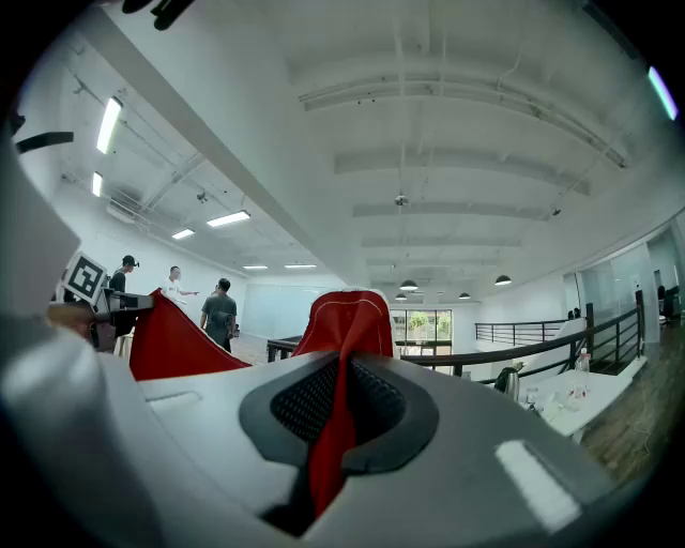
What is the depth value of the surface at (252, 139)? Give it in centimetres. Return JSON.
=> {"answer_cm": 89.2}
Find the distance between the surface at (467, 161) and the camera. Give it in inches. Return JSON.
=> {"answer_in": 75.9}
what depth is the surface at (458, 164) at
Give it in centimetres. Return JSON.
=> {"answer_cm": 200.0}
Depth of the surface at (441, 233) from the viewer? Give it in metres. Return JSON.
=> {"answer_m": 4.176}
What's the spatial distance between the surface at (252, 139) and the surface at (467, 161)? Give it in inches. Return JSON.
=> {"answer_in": 116.6}
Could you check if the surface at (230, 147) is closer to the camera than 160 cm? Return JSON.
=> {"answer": true}
